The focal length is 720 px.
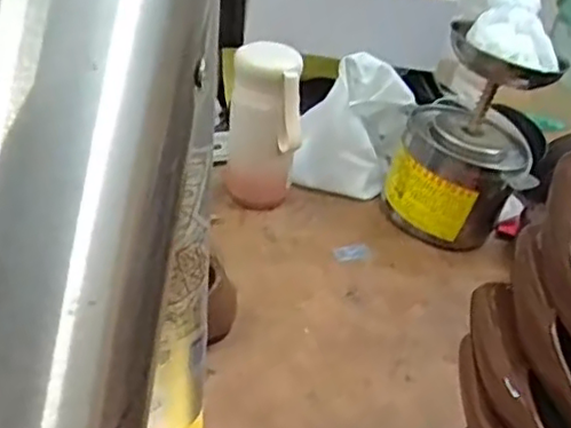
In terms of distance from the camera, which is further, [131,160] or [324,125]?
[324,125]

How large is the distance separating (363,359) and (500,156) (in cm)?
30.0

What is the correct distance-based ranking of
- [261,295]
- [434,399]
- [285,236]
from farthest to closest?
[285,236]
[261,295]
[434,399]

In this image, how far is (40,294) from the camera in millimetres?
106

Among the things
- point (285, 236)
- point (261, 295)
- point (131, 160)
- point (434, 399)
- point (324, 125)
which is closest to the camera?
point (131, 160)

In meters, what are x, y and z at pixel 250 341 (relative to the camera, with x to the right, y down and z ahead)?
(-0.032, 0.114, 0.640)

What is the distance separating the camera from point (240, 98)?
74.7 centimetres

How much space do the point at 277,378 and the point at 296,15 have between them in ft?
1.949

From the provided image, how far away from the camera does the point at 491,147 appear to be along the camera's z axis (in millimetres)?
794

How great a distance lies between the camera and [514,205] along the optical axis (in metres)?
0.850

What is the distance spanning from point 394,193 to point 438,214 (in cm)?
6.0

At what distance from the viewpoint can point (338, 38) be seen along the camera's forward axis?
1.011 metres

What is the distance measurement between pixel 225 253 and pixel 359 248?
5.52 inches

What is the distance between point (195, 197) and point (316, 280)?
1.645 ft

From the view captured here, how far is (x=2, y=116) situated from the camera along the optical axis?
0.340ft

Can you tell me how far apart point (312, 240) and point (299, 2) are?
0.416 meters

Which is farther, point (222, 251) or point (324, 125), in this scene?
point (324, 125)

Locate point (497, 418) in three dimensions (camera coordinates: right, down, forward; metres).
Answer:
(0.140, 0.135, 0.472)

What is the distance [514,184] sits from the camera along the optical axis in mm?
747

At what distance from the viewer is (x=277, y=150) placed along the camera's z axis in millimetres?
753

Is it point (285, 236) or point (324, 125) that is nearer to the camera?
point (285, 236)

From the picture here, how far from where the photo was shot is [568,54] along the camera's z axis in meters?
1.075

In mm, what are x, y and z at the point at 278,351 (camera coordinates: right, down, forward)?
(-6, 122, 634)
